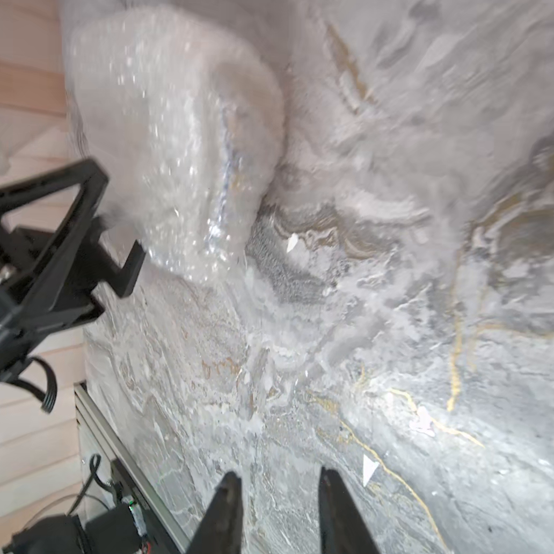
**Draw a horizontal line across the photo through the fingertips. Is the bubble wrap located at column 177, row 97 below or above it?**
above

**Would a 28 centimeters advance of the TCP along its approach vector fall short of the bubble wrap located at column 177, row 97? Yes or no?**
no

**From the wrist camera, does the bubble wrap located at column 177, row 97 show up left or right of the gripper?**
left

